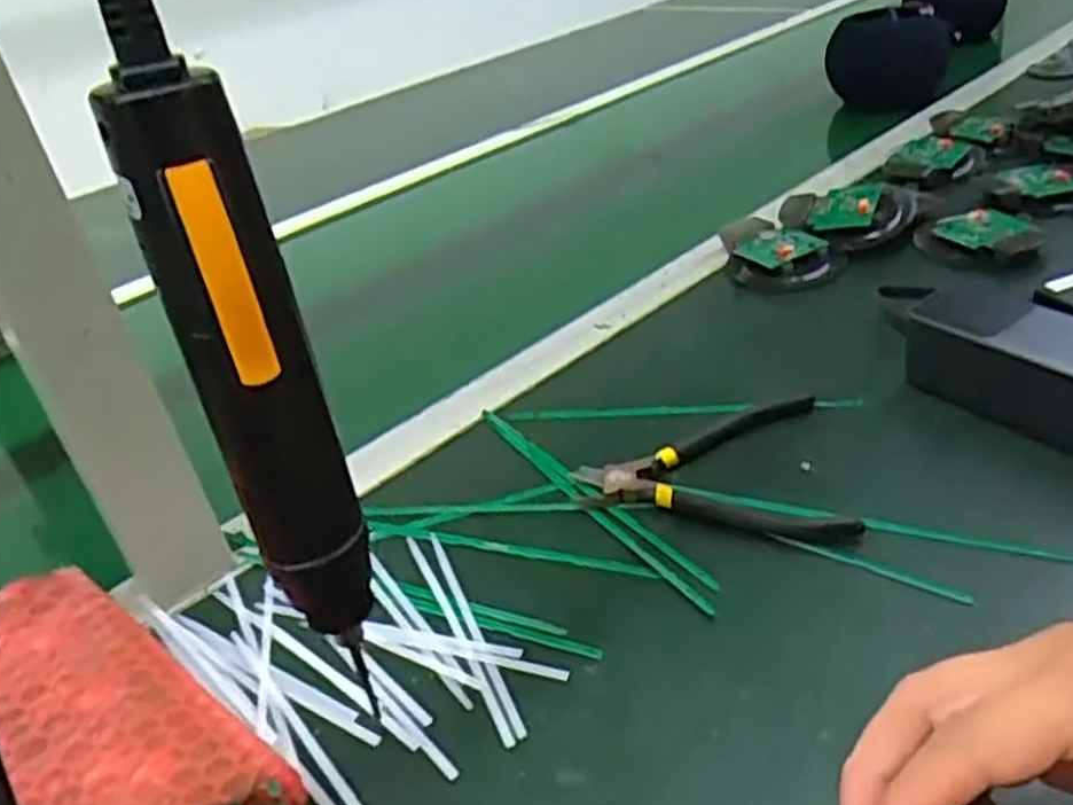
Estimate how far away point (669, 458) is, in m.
0.475
